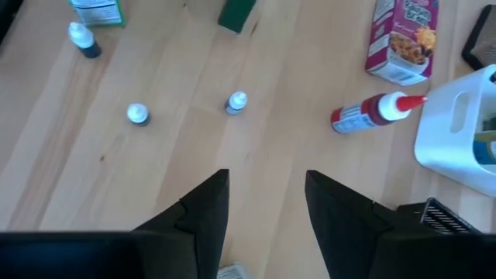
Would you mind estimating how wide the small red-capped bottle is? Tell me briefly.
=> Something like 0.033 m.
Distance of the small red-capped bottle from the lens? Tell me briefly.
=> Roughly 0.254 m.
